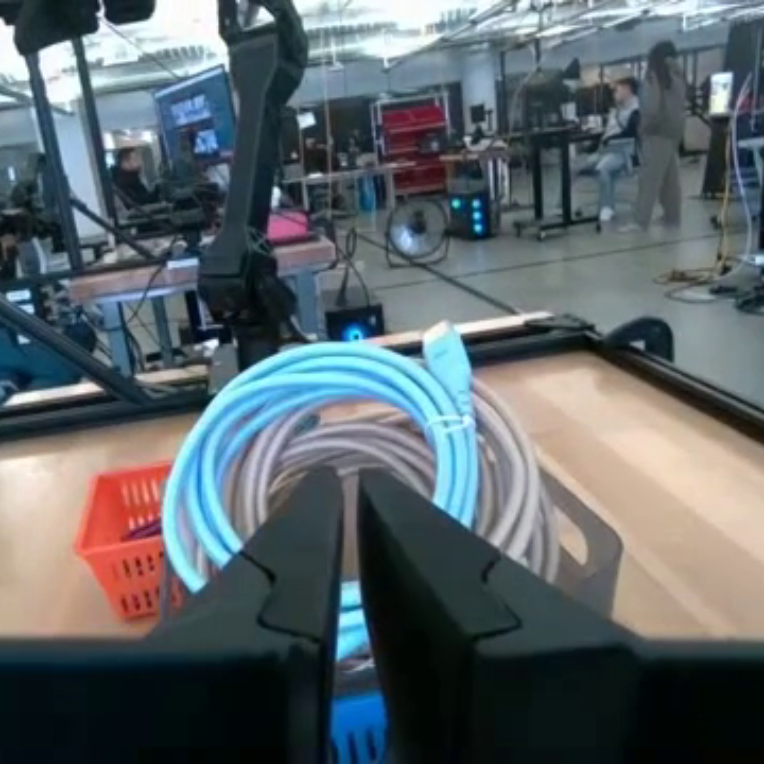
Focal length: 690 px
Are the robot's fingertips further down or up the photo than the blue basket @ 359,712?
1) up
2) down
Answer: 1
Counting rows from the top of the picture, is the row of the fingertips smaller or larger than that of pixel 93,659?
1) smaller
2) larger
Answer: 1
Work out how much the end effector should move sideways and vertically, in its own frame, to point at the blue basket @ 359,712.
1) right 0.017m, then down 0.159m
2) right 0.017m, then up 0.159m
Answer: 1
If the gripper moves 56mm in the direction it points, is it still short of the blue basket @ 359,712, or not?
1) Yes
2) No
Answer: 1
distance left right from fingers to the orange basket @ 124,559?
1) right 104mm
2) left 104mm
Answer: 2
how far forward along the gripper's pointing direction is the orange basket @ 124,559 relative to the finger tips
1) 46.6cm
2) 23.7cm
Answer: 2
